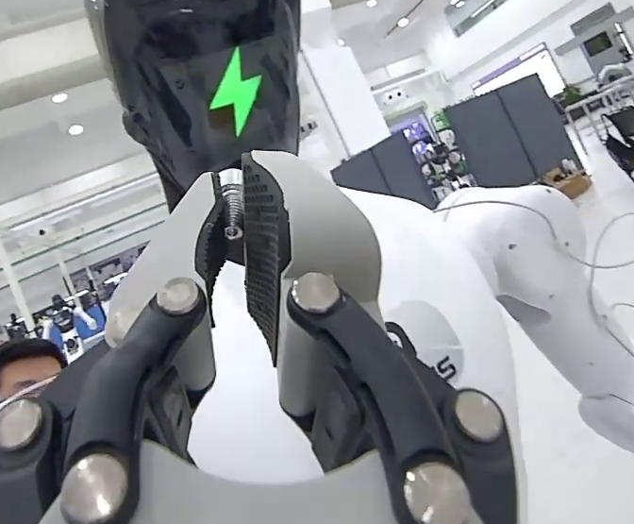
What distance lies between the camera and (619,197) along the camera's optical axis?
3951mm

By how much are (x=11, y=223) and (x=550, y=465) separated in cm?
672.9

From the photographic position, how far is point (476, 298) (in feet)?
1.156

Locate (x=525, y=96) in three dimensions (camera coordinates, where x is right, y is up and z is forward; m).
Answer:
(1.896, 1.501, 4.120)

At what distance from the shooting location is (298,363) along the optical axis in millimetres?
92

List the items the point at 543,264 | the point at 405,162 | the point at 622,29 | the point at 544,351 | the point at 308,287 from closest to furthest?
the point at 308,287 → the point at 543,264 → the point at 544,351 → the point at 405,162 → the point at 622,29

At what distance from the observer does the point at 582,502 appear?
5.258ft

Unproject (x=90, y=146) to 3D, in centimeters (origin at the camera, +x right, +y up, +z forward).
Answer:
(-338.2, 163.5, 613.7)

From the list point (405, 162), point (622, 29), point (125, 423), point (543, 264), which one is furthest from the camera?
point (622, 29)

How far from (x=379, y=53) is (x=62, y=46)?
14.298 feet

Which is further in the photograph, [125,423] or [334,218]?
[334,218]

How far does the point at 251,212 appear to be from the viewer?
0.119 m

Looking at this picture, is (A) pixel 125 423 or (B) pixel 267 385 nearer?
(A) pixel 125 423

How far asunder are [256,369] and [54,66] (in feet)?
16.658

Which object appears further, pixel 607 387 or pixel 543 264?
pixel 607 387

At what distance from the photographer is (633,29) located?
6.041 m

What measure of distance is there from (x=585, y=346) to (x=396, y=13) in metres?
6.983

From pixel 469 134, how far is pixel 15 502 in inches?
177.71

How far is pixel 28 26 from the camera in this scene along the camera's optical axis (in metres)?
4.074

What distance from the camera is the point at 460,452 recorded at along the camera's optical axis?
7.4cm

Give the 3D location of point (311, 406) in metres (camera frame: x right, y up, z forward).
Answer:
(-0.002, -0.029, 0.097)

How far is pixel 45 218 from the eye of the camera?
20.168ft

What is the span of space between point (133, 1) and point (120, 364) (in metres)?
0.275
